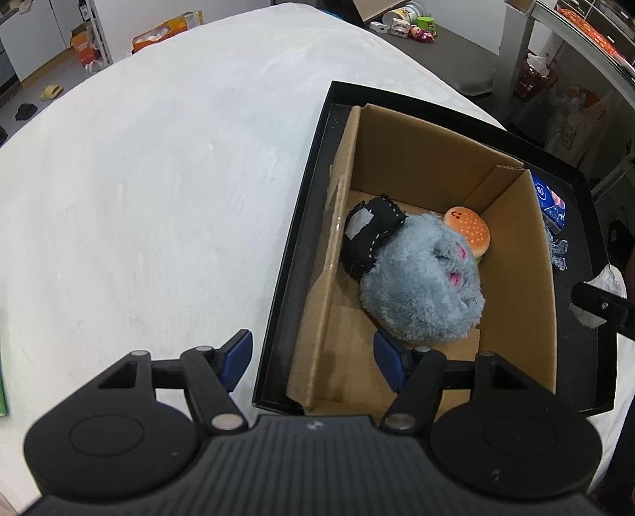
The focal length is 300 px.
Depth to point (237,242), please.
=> Approximately 245 millimetres
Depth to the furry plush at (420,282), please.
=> Approximately 165 millimetres
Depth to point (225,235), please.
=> Approximately 247 millimetres
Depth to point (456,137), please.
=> Approximately 189 millimetres
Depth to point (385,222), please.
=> Approximately 196 millimetres
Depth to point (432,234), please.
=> Approximately 186 millimetres
